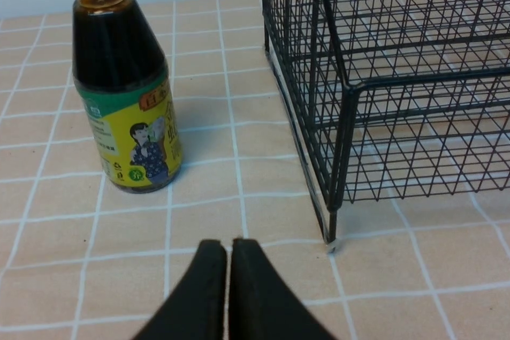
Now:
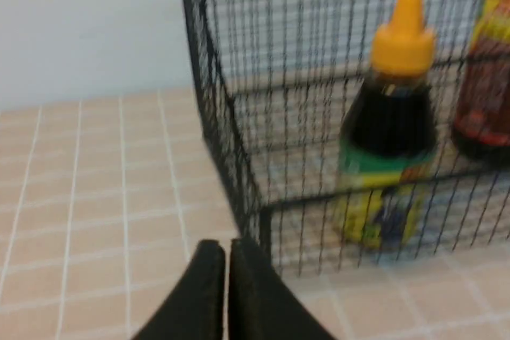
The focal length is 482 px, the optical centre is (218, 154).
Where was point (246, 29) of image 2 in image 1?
out of view
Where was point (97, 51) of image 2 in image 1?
out of view
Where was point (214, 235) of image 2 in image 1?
[273, 151]
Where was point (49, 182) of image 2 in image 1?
hidden
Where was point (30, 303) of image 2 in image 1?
[61, 206]
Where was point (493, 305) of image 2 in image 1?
out of view
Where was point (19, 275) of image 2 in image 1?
[52, 176]
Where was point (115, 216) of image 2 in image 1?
hidden
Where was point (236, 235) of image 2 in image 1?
[298, 153]
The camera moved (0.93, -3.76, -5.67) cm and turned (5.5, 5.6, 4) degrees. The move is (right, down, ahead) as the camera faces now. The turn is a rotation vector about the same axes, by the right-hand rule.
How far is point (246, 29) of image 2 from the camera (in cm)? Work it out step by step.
In image 1: out of view, so can't triangulate
Depth ≈ 59.3 cm
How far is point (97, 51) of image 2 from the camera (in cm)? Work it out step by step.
In image 1: out of view, so can't triangulate
Depth ≈ 58.2 cm
